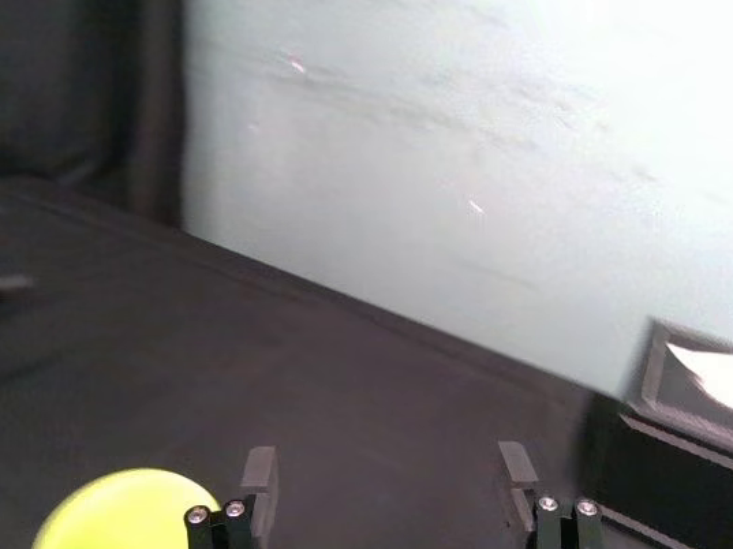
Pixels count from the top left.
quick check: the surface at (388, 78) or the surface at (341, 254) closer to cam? The surface at (388, 78) is nearer the lens.
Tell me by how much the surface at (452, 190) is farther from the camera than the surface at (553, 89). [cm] Estimated 11.2 cm.
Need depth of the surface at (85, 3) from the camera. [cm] It's 72.6 cm away.
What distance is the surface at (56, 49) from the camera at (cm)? 72.8 cm, roughly.
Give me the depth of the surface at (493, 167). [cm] The camera is 73.3 cm from the surface at (493, 167).
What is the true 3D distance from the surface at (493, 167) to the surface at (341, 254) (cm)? Estimated: 30.1 cm.
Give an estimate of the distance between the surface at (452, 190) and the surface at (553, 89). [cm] They're about 18.6 cm apart.
